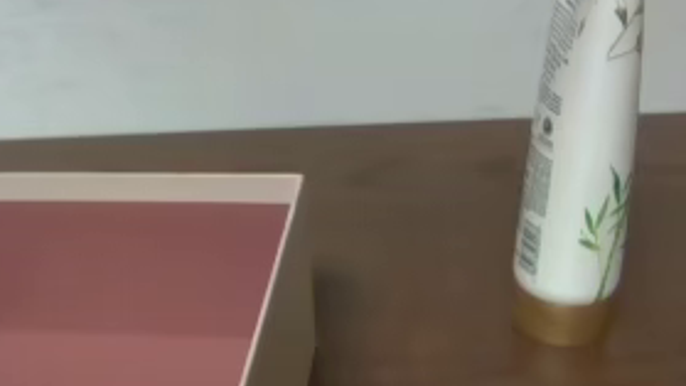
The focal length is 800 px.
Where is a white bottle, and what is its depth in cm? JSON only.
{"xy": [586, 114], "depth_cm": 31.7}
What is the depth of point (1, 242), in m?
0.375
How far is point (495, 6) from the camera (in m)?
0.557
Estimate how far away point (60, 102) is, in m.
0.617
